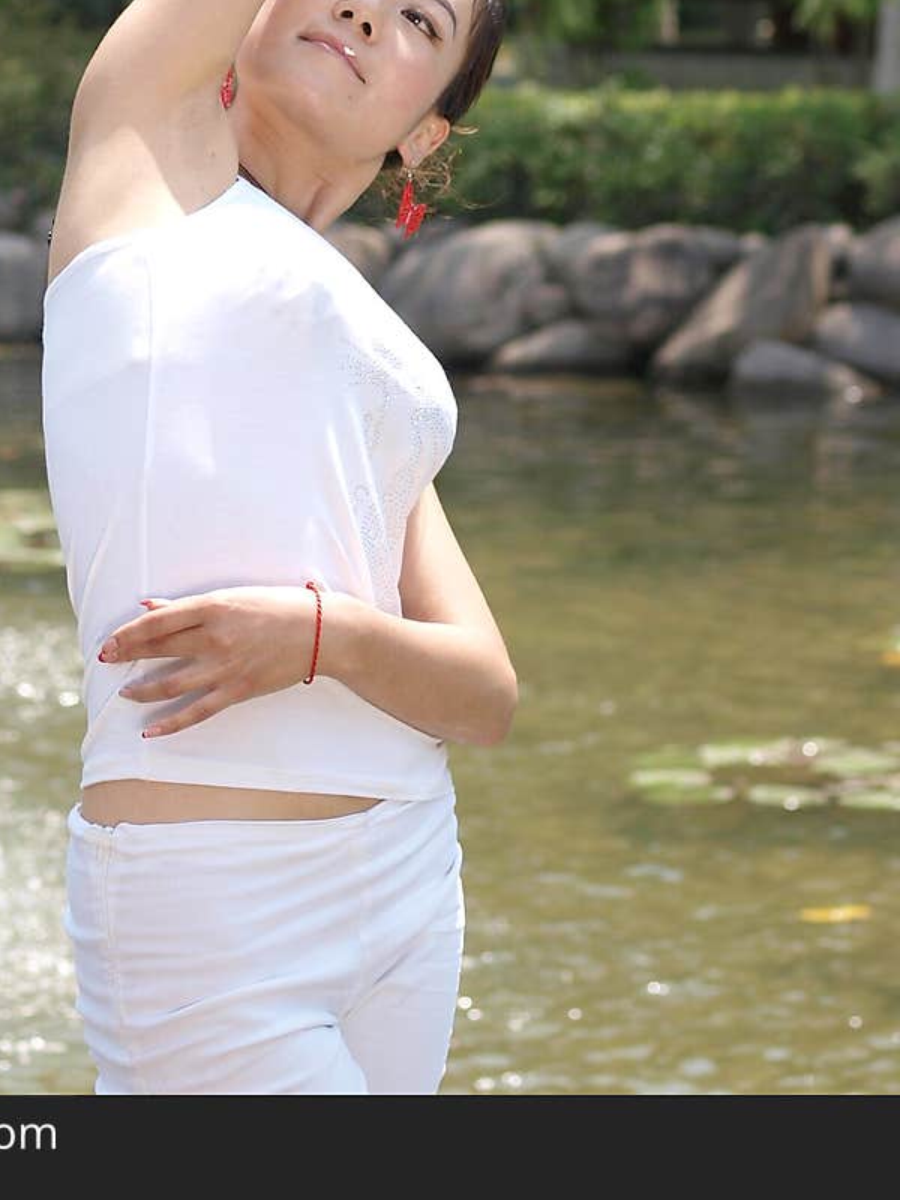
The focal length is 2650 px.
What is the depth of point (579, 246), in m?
10.773
